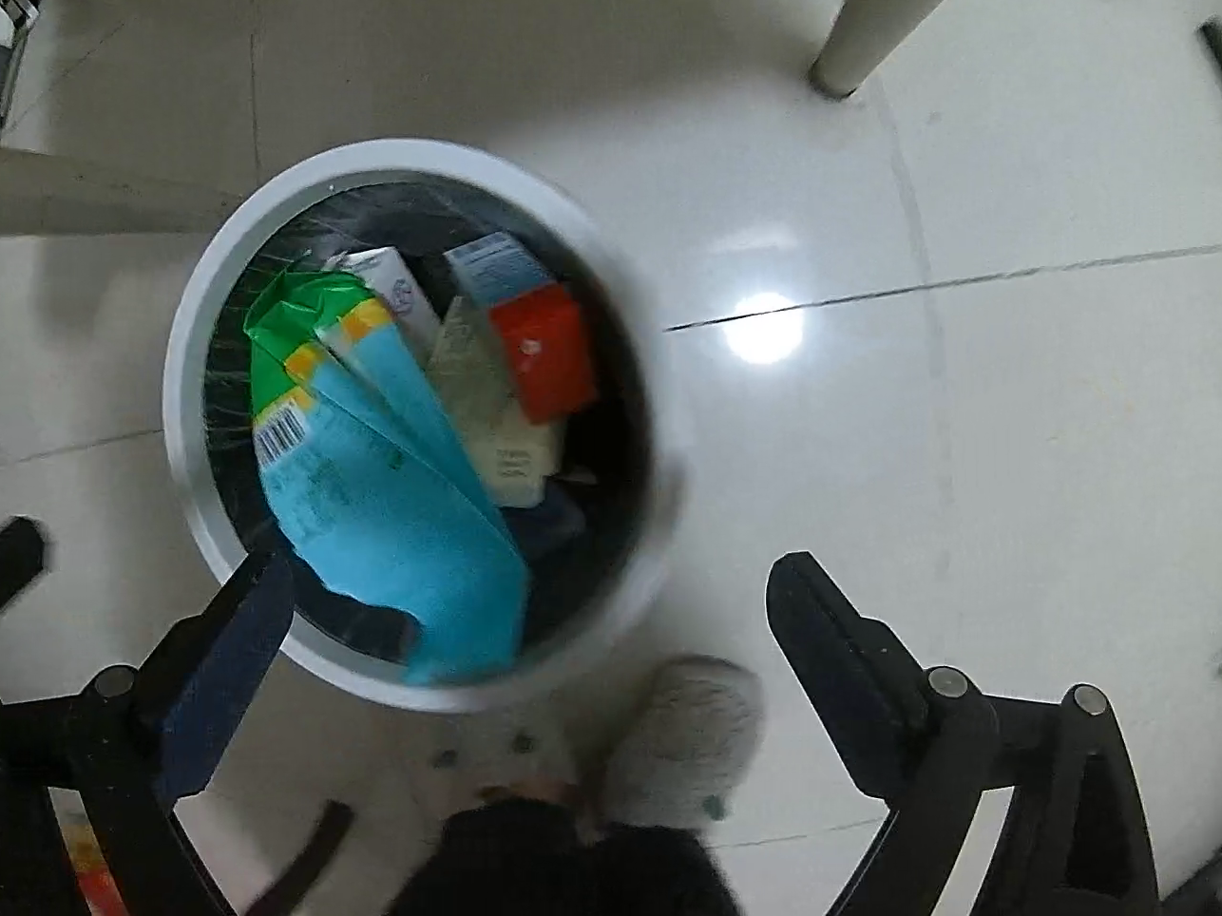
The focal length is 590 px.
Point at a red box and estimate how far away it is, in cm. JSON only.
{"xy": [543, 353], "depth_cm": 21.5}
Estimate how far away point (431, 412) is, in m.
0.226
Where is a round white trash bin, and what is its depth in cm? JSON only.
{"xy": [190, 400], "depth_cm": 25.4}
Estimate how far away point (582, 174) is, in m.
0.432
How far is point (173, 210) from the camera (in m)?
0.411
